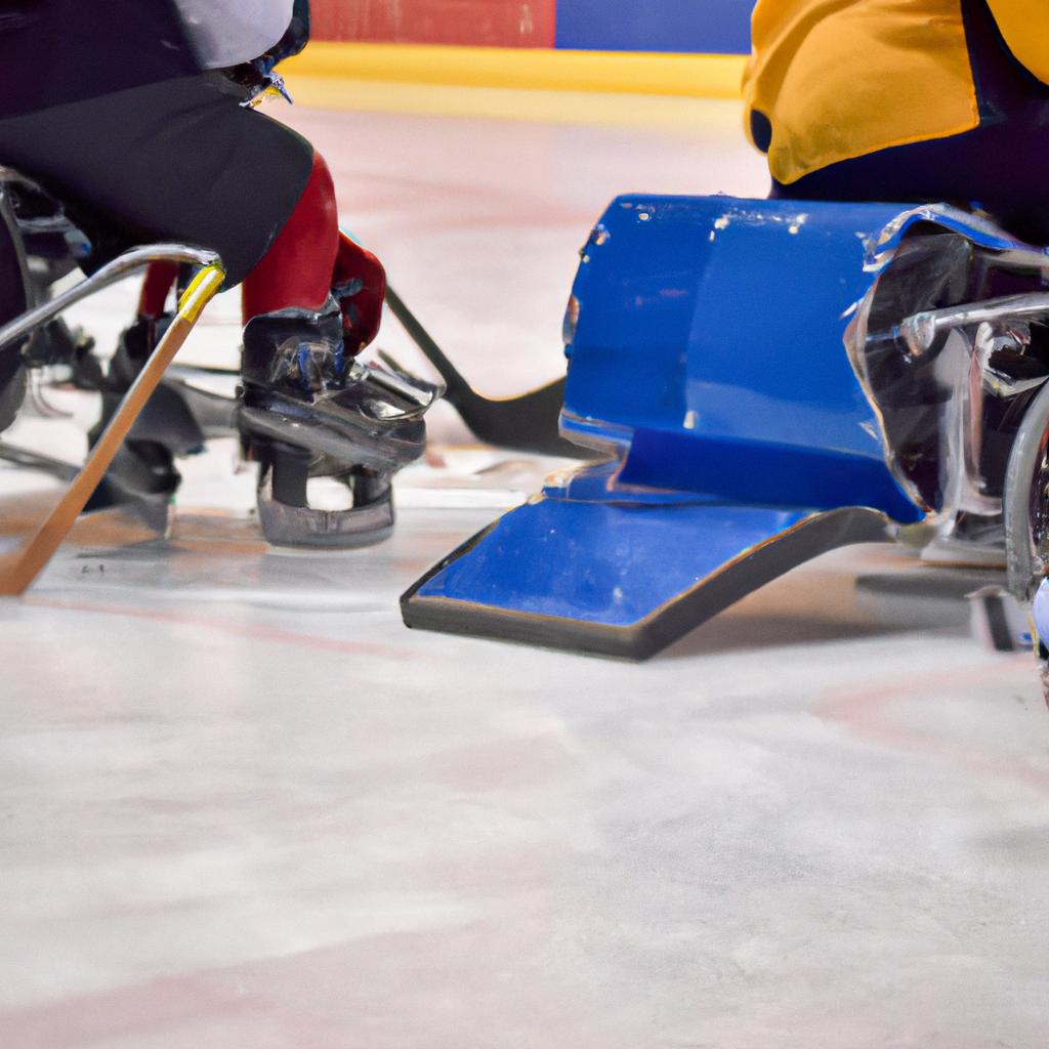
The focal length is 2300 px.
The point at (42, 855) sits 187.9 centimetres from the camera.
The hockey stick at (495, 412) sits 343.7 centimetres from the camera.
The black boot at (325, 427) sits 275.2 centimetres from the camera.
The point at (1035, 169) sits 242.7 centimetres from the camera.
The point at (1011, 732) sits 216.5 centimetres from the camera.
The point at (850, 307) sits 240.0 centimetres from the camera.
